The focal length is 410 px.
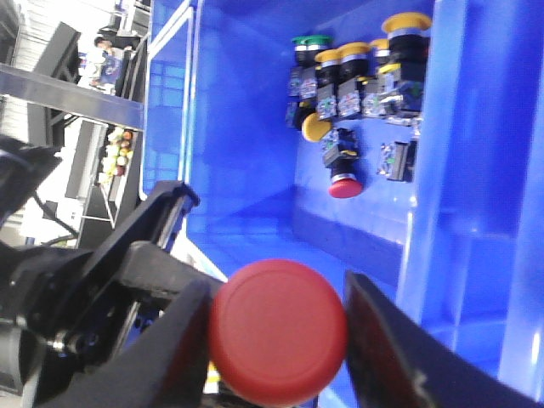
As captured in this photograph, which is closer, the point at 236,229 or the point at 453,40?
the point at 453,40

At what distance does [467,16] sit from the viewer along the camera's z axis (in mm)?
171

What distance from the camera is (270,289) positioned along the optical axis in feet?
0.338

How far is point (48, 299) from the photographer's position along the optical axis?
16.3cm

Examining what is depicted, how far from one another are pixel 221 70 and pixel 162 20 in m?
0.426

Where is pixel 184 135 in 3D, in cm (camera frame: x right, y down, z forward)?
(-12.2, -7.9, 55.4)

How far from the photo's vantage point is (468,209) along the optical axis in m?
0.176

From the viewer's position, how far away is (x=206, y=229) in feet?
1.816

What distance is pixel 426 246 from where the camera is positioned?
0.173m

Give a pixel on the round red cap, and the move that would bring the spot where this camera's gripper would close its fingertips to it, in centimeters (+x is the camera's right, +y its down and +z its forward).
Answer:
(279, 331), offset (0.0, 0.0, -1.8)

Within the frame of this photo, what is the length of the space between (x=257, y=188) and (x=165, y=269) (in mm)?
397

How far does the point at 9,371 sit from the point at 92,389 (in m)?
0.113

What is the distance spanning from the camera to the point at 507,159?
0.173m

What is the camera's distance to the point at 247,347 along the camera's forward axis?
96 millimetres

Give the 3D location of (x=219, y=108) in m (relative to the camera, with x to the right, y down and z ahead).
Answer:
(-0.074, -0.116, 0.555)

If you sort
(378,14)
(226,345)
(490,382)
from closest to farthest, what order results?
(490,382) → (226,345) → (378,14)

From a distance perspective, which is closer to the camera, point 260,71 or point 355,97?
point 355,97

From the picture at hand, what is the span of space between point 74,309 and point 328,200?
0.372 metres
